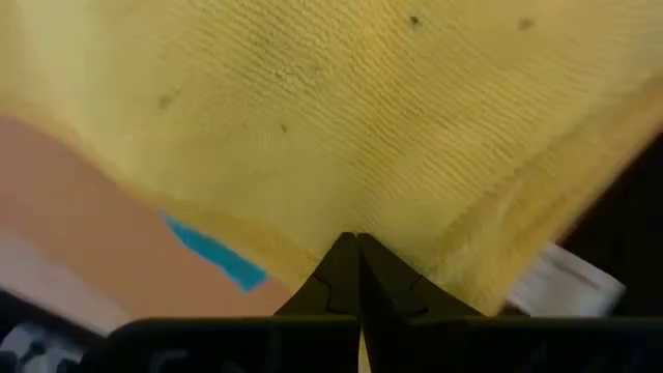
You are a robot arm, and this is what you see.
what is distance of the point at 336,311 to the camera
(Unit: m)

0.060

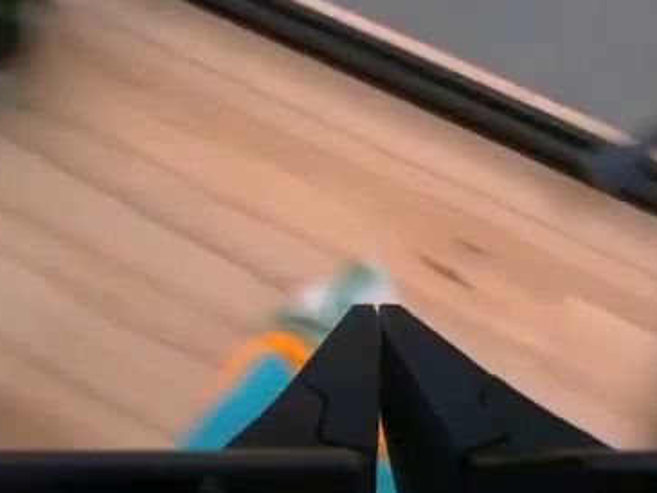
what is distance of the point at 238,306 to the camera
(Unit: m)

0.315

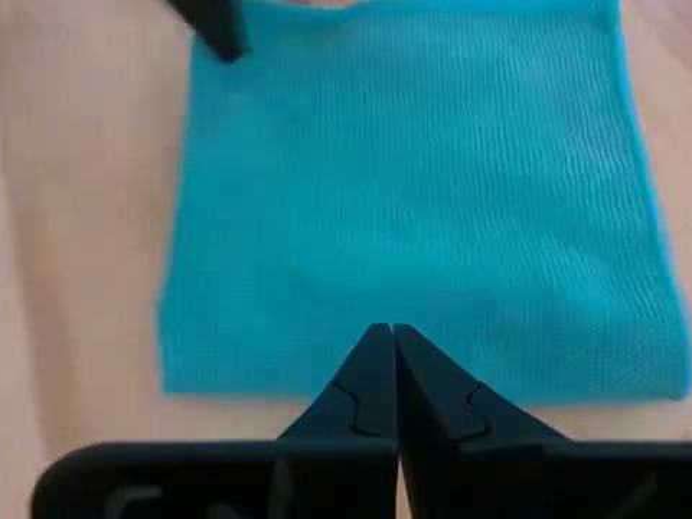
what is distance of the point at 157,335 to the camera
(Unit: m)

0.155

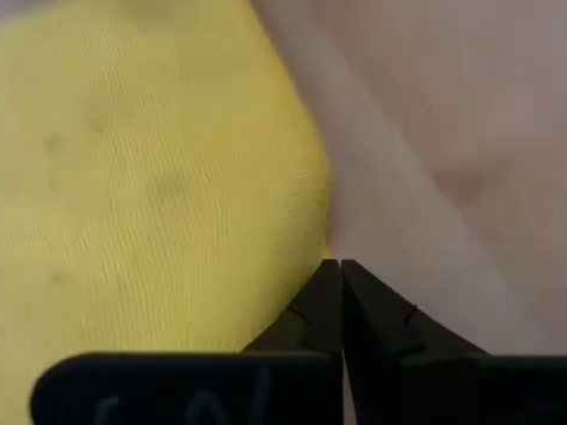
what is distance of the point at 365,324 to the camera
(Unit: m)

0.073

